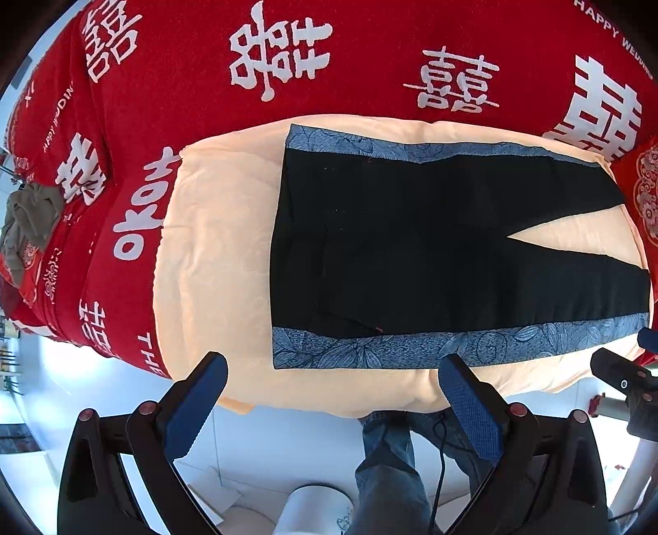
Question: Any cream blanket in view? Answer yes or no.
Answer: yes

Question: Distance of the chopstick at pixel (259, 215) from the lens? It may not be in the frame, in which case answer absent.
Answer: absent

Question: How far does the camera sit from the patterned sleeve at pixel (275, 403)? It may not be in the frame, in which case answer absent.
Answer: absent

